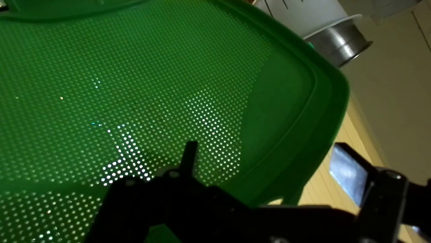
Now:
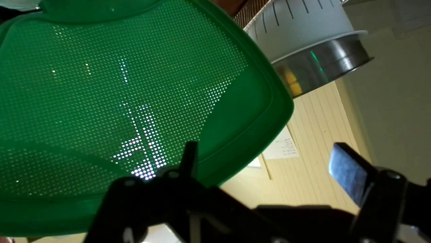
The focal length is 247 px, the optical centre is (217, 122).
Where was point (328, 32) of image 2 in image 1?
[324, 19]
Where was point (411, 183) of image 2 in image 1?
on the gripper
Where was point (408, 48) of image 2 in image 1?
[389, 33]
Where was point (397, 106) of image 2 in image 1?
[390, 90]
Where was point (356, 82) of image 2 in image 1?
[349, 71]
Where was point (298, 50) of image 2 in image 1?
hidden
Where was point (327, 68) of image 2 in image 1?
[329, 58]
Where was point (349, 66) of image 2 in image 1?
[350, 54]
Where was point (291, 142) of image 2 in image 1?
hidden
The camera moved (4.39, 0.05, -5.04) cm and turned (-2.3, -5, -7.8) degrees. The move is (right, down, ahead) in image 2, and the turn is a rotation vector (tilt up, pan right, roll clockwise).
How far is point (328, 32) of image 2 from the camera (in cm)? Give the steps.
In image 1: (324, 19)
Lens distortion: small
Without the rotation = (324, 19) rotated by (2.3, 5, 7.8) degrees = (368, 20)
Parallax in x = 368 - 328 = 40 px
Pixels from centre = 368 - 217 = 151 px
Depth = (focal length * move right - pixels from centre * move ahead) / parallax = (247 * 4.39 - 151 * (-5.04)) / 40 = (1084.33 - (-761.04)) / 40 = 1845.37 / 40 = 46.1 cm
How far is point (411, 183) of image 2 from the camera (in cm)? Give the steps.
In image 1: it moves with the camera, so can't triangulate
Depth ~ 11.6 cm
